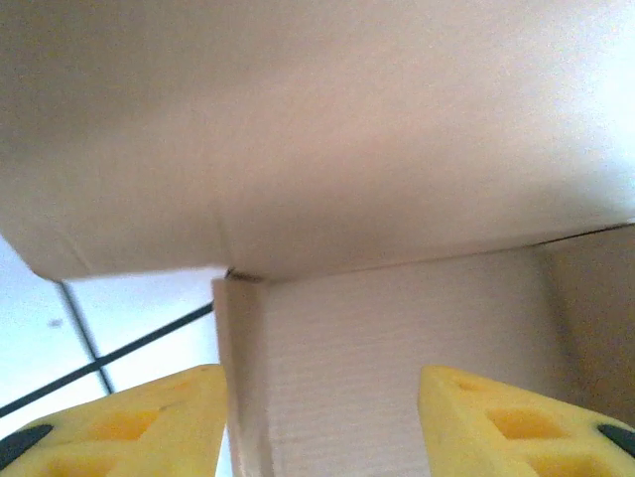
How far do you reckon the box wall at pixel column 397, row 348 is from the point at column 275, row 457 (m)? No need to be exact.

Measured in 3D, the distance from the box wall at pixel column 397, row 348 to the point at column 275, row 457 is 0.07 m.

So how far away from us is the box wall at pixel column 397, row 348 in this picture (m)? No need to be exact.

From the lens, the box wall at pixel column 397, row 348 is about 0.18 m away.

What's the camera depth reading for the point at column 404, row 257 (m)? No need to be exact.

From where the picture was taken, the point at column 404, row 257 is about 0.17 m away.

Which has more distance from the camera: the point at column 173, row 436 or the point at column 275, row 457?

When the point at column 275, row 457 and the point at column 173, row 436 are compared by camera distance, the farther is the point at column 275, row 457.

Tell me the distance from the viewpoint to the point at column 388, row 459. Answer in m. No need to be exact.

The distance from the camera to the point at column 388, row 459 is 0.17 m.

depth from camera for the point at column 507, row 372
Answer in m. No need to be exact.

From the lens, the point at column 507, row 372 is about 0.18 m away.

